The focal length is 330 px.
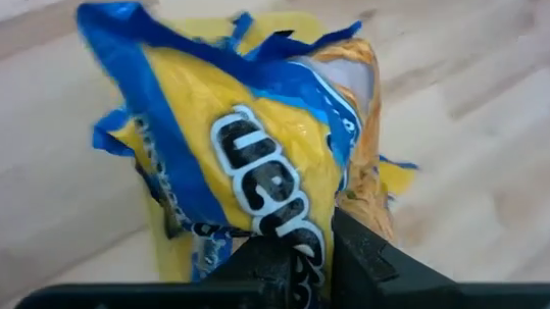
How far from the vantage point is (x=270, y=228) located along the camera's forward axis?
0.253 feet

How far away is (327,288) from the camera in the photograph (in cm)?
8.2

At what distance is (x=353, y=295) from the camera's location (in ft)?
0.216

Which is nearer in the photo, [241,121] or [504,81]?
[241,121]

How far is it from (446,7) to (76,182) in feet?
1.195

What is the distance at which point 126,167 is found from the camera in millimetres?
238

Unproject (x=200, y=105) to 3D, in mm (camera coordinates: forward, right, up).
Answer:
(77, -17, 11)

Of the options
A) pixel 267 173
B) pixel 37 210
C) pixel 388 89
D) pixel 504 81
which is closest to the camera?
pixel 267 173

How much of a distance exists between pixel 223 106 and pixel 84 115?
19.3 cm

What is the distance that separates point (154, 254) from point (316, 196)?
20.2 cm

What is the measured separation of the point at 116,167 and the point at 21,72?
8.6cm

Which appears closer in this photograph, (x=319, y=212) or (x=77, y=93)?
(x=319, y=212)

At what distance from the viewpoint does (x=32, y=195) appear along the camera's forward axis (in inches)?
8.67

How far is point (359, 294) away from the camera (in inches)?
2.47

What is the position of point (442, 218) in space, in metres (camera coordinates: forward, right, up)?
(0.328, 0.168, -0.064)

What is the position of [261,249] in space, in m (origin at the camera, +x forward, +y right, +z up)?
(0.072, -0.003, -0.021)

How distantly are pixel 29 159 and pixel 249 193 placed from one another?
21.4 centimetres

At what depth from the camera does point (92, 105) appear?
0.755 ft

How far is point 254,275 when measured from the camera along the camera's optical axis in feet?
0.198

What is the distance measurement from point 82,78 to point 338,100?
20.5 centimetres

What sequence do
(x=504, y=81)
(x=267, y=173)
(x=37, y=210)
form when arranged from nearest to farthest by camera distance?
(x=267, y=173) < (x=37, y=210) < (x=504, y=81)

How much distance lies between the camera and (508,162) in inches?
14.03
